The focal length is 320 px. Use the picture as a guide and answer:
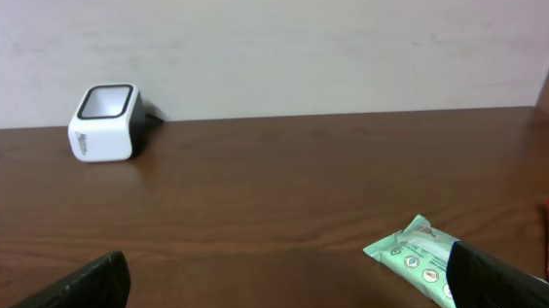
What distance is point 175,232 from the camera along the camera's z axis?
1.146 ft

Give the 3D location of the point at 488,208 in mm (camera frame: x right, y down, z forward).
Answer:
(250, 64, 359)

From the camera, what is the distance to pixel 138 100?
1.699ft

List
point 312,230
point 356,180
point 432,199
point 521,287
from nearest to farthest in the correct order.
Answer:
point 521,287
point 312,230
point 432,199
point 356,180

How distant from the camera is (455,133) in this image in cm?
52.5

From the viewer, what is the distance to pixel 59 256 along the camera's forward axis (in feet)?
1.07

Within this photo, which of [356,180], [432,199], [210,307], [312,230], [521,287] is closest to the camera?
[521,287]

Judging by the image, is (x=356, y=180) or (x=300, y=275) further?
(x=356, y=180)

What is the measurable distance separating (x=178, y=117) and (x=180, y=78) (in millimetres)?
76

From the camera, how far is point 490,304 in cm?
7.5

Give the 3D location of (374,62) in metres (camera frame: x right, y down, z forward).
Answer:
(0.181, -0.165, 0.569)

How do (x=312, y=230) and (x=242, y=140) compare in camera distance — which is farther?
(x=242, y=140)

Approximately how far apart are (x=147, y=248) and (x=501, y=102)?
2.238 feet

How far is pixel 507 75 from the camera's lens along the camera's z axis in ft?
1.93

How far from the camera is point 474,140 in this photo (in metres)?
0.50

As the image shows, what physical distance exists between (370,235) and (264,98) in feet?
1.14

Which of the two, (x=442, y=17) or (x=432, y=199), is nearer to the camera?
(x=432, y=199)

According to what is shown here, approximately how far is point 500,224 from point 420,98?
0.33 metres

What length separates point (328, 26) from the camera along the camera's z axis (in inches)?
21.09

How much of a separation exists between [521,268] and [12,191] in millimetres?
605

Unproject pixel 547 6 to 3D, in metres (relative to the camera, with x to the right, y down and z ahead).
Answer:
(0.469, -0.254, 0.531)

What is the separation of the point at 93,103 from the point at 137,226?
0.24m

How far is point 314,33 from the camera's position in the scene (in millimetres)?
540
